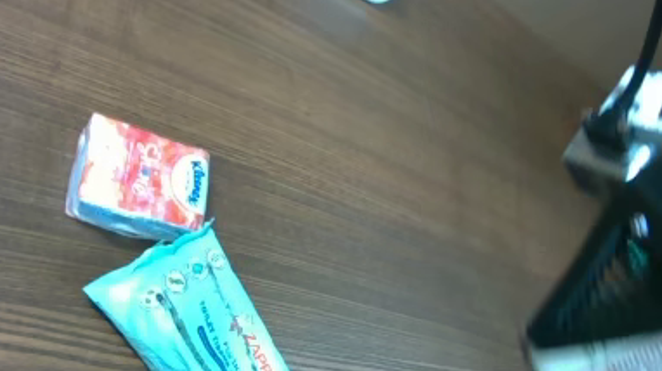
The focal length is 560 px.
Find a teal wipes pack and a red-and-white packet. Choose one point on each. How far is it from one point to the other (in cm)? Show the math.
Teal wipes pack: at (174, 300), depth ≈ 29.2 cm
Red-and-white packet: at (139, 188), depth ≈ 30.3 cm
Difference across the image ≈ 6.3 cm
Depth difference = 30.3 − 29.2 = 1.1 cm
Straight-line distance = √(difference across the image² + depth difference²) = √(6.3² + 1.1²) = 6.4 cm
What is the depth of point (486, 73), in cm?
67.2
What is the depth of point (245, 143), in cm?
39.8
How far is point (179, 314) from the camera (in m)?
0.292
